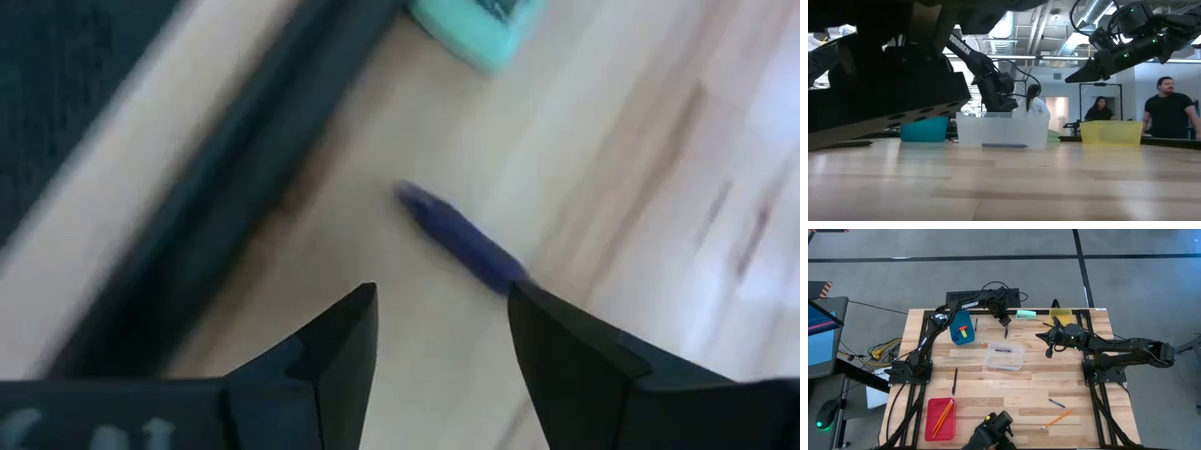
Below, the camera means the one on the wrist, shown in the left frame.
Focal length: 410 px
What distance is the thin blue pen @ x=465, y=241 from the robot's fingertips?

0.7 in

